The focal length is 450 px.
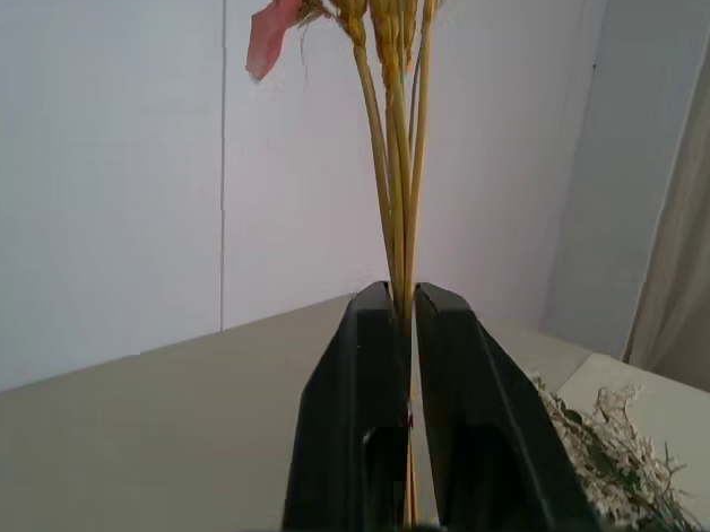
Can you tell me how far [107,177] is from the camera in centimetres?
48.1

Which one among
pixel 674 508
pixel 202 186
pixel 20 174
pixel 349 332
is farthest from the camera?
pixel 202 186

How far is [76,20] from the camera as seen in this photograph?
0.422 metres

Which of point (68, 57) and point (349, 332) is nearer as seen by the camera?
point (349, 332)

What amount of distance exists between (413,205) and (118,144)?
1.591ft

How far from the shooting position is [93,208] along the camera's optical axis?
47.8 cm

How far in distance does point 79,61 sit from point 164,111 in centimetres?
9.3

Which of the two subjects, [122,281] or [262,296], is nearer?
[122,281]

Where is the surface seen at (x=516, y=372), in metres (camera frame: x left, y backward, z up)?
(-0.026, -0.071, -0.017)

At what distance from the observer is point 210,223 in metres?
0.588

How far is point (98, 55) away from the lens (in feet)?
1.452

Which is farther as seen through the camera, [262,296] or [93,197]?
[262,296]

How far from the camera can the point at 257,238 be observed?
0.653 m

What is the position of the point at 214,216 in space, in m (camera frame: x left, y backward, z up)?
(0.186, -0.589, 0.066)

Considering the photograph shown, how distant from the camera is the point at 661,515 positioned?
1.031 feet

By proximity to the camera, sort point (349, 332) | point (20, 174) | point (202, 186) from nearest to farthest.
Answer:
point (349, 332), point (20, 174), point (202, 186)

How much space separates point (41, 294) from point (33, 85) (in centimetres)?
20.7

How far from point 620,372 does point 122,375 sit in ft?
2.238

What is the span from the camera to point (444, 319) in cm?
7.9

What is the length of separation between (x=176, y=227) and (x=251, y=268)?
0.443 feet

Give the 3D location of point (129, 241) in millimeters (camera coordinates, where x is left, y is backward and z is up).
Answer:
(261, -516, 29)

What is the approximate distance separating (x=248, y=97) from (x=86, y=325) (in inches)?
13.38

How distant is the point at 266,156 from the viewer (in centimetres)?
62.2
